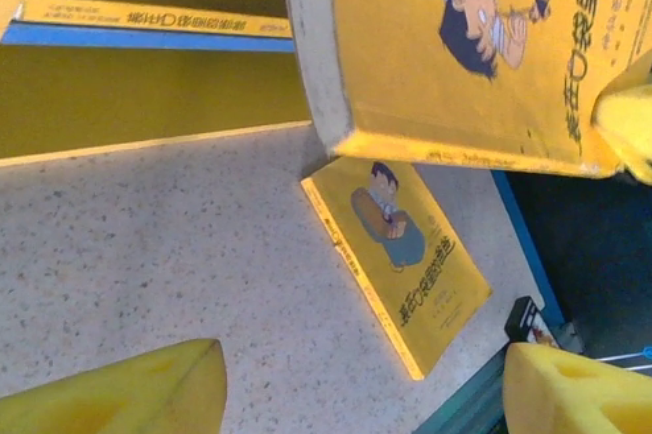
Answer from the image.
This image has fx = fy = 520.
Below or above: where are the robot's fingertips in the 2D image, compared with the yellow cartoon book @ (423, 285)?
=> The robot's fingertips appear below the yellow cartoon book @ (423, 285) in the 2D image.
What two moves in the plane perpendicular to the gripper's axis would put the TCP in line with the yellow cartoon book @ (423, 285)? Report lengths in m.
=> It's 0.057 m to the right and 0.246 m down in the gripper's frame.
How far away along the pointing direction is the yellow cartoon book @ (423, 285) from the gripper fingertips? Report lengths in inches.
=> Close to 13.1 in.
